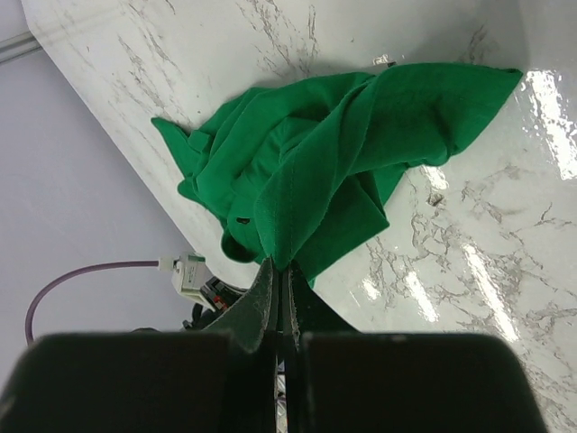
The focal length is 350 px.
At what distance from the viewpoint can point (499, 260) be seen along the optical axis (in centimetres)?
20.7

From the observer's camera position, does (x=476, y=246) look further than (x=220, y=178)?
No

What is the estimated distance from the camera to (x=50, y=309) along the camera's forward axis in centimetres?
78.0

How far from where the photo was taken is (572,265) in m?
0.175

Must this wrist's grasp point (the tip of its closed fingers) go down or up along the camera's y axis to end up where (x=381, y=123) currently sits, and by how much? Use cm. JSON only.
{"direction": "up", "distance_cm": 6.5}

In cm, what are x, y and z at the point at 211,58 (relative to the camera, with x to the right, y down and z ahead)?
(-6.4, -13.4, 29.6)

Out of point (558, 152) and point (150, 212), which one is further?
point (150, 212)

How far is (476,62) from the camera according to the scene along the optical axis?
0.150 meters

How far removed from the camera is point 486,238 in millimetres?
204

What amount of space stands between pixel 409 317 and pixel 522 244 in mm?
156

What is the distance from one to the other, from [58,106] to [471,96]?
891 millimetres

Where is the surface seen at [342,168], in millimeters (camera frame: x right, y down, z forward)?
(25, -22, 157)

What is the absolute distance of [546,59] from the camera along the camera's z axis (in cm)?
13.2

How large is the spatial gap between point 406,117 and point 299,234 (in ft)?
0.251

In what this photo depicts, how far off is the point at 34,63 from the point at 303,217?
894 mm

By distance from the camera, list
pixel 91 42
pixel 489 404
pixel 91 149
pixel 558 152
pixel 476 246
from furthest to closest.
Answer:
pixel 91 149 → pixel 91 42 → pixel 476 246 → pixel 558 152 → pixel 489 404

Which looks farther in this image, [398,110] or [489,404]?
[398,110]

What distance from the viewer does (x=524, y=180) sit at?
16.7 centimetres

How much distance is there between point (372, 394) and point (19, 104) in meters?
0.960

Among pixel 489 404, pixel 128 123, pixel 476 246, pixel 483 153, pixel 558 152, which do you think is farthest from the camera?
pixel 128 123

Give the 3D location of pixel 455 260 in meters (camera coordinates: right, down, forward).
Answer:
(0.113, 0.029, 0.234)

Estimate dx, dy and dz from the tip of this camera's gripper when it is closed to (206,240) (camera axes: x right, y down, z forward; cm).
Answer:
(-16.5, 2.7, 57.9)

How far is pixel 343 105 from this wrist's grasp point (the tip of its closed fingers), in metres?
0.078

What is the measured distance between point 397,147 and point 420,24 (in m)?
0.055

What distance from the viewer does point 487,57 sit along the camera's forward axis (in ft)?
0.479

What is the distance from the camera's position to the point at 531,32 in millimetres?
130

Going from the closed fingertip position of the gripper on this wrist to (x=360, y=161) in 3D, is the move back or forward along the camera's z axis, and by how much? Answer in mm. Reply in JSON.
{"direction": "forward", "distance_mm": 21}
